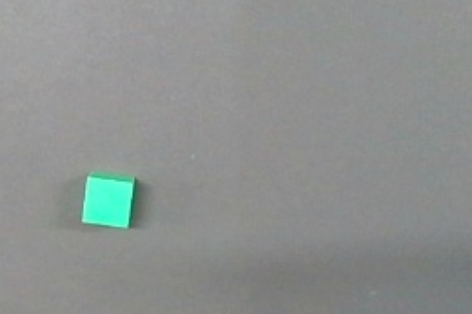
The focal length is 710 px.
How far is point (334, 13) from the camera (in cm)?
52.6
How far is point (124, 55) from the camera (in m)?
0.537
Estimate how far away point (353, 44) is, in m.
0.532
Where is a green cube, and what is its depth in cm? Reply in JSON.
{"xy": [108, 191], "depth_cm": 55.3}
